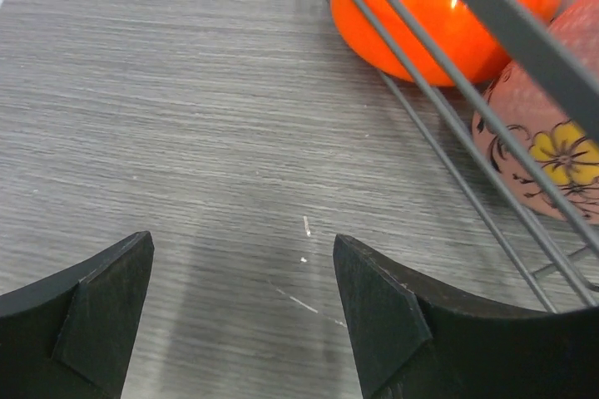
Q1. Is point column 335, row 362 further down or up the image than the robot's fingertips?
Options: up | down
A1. down

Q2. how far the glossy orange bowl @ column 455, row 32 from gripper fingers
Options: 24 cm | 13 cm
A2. 13 cm

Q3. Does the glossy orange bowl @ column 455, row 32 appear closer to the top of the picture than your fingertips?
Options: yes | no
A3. yes

